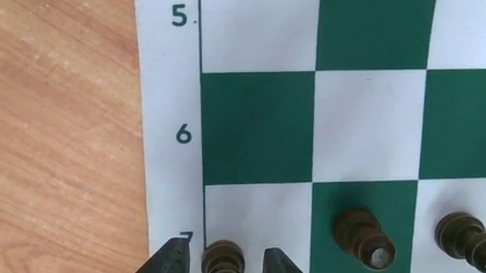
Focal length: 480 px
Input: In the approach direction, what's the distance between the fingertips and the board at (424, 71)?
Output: Roughly 2.0 in.
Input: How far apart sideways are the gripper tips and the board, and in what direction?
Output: 2.6 in right or so.
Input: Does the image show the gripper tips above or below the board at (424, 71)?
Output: In the image, the gripper tips are below the board at (424, 71).
